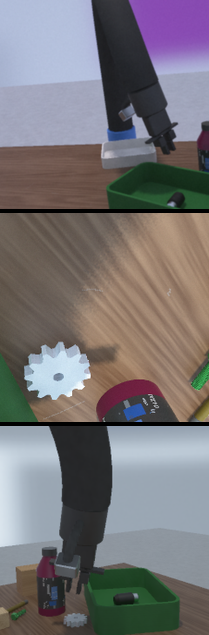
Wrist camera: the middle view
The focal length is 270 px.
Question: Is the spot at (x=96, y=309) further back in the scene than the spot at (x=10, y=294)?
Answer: Yes.

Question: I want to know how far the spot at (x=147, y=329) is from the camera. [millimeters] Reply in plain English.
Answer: Measured from the camera, the spot at (x=147, y=329) is 182 millimeters away.

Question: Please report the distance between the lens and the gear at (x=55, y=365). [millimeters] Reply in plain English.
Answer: Judging by eye, the gear at (x=55, y=365) is 164 millimeters from the camera.

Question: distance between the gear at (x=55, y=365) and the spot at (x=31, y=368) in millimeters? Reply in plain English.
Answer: A string stretched from the gear at (x=55, y=365) to the spot at (x=31, y=368) would measure 14 millimeters.

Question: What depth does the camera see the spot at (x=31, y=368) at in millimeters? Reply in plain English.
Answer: The spot at (x=31, y=368) sits 160 millimeters from the camera.

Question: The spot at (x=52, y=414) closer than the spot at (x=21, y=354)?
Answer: No.

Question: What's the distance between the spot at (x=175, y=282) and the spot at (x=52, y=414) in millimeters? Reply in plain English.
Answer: Measured point to point, the spot at (x=175, y=282) and the spot at (x=52, y=414) are 131 millimeters apart.

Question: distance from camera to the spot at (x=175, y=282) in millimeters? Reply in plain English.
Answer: Seen from the camera, the spot at (x=175, y=282) lies at a depth of 168 millimeters.

